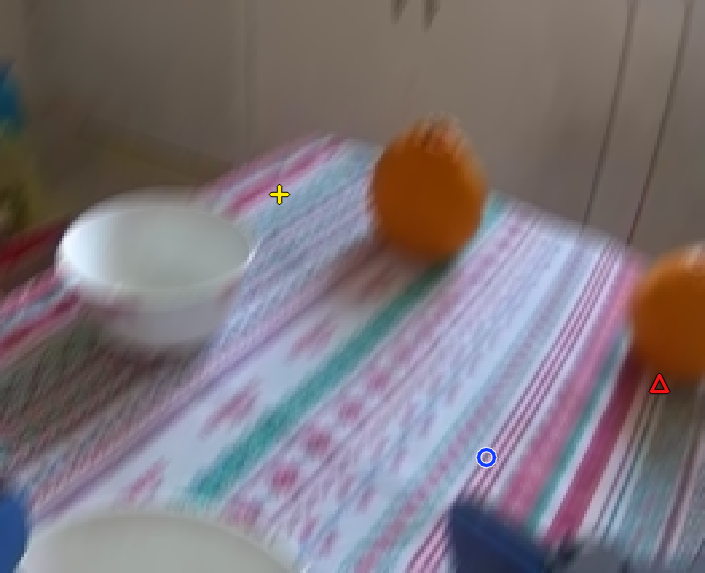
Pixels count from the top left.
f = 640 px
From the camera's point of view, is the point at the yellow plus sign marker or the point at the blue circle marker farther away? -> The point at the yellow plus sign marker.
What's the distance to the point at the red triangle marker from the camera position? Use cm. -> 38.2 centimetres.
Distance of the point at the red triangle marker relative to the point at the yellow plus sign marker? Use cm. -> 31.8 centimetres.
